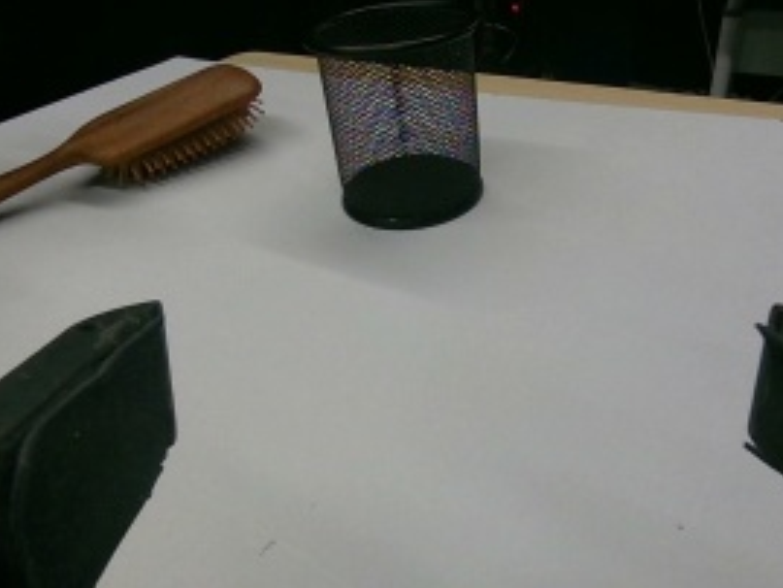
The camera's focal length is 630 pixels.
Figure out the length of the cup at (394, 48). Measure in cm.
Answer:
Approximately 12 cm.
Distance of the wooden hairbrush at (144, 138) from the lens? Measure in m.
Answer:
Approximately 0.41 m.
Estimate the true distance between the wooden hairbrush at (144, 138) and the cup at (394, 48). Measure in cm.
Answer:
Approximately 21 cm.
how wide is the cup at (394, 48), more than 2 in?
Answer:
Yep.
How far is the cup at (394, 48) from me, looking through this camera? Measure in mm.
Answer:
Approximately 285 mm.
